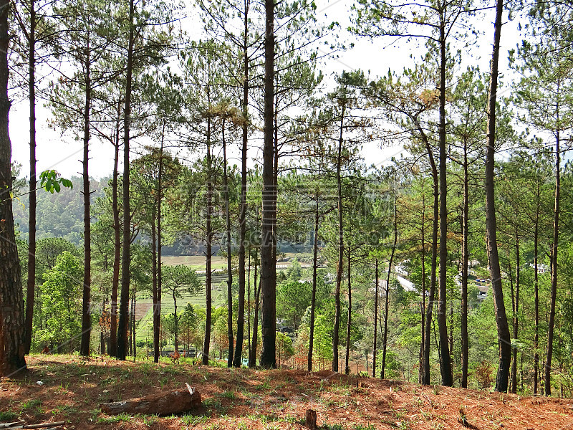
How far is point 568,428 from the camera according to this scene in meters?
4.01

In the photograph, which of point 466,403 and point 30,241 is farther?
point 30,241

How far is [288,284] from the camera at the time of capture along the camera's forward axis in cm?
3142

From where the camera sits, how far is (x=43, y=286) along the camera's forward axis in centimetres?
1998

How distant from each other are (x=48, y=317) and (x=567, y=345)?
3065 cm

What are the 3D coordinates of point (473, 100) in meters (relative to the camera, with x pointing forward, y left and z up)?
(9.79, -5.59, 3.41)

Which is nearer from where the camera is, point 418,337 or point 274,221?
point 274,221

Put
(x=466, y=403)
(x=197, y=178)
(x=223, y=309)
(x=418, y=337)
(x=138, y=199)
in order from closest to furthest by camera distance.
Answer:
(x=466, y=403)
(x=197, y=178)
(x=138, y=199)
(x=418, y=337)
(x=223, y=309)

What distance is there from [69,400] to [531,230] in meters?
16.2

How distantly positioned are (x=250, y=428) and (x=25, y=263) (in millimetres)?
25457

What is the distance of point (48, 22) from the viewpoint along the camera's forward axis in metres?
8.09

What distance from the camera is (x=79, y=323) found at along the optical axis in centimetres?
2131

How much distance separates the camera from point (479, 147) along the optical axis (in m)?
10.4

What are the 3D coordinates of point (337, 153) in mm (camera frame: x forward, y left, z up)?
(11492, -1794, 2145)

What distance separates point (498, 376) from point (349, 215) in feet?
25.1

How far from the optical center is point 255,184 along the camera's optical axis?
13703 mm

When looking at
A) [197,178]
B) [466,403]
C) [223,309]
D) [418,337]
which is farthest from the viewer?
[223,309]

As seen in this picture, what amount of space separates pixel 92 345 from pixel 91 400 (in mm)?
29227

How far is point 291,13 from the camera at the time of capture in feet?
25.2

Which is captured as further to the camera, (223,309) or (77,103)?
(223,309)

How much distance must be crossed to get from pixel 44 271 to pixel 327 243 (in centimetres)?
2339

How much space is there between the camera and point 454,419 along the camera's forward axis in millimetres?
4082

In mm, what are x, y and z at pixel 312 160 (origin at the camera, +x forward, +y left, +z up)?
(11867, -946, 1956)
